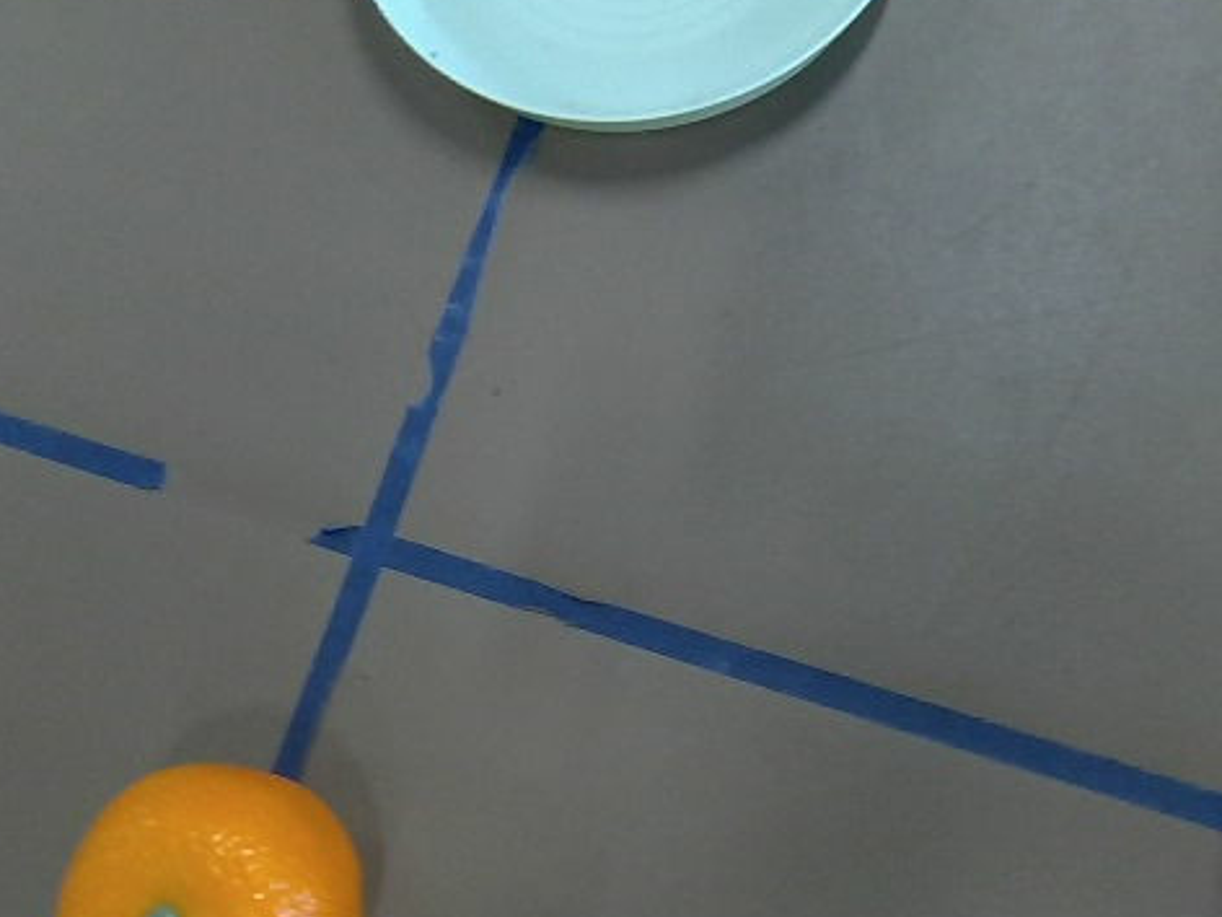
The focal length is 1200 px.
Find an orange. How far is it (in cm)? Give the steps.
Position in the image: (213, 892)
Opposite edges: (58, 915), (363, 915)
Apparent span = 363 - 58 = 305 px
True span: about 7.5 cm
Distance from the camera = focal length * true span / apparent span = 1200 * 7.5 / 305 = 29.5 cm
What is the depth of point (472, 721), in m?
0.349
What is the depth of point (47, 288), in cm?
39.1
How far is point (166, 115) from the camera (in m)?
0.399
